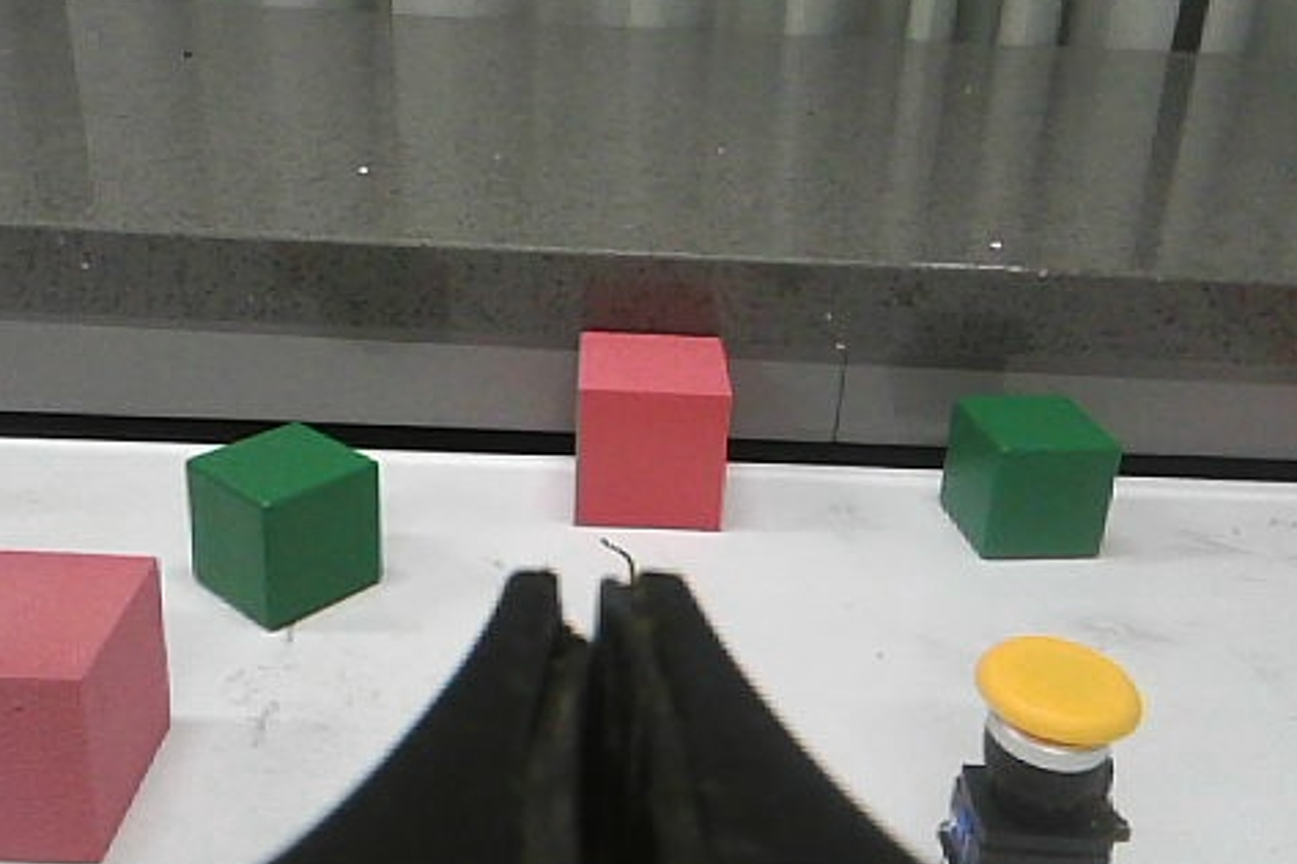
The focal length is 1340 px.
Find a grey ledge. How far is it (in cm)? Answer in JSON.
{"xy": [154, 204], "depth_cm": 59.1}
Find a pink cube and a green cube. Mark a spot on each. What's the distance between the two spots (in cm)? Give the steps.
Pink cube: pixel (9, 695), depth ≈ 33.5 cm
Green cube: pixel (283, 503), depth ≈ 44.6 cm
Difference in the image plane ≈ 5.4 cm
Depth difference = 44.6 − 33.5 = 11.1 cm
Straight-line distance = √(difference in the image plane² + depth difference²) = √(5.4² + 11.1²) = 12.3 cm
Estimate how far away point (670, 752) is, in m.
0.088
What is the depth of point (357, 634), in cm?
45.9
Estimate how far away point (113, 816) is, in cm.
36.4
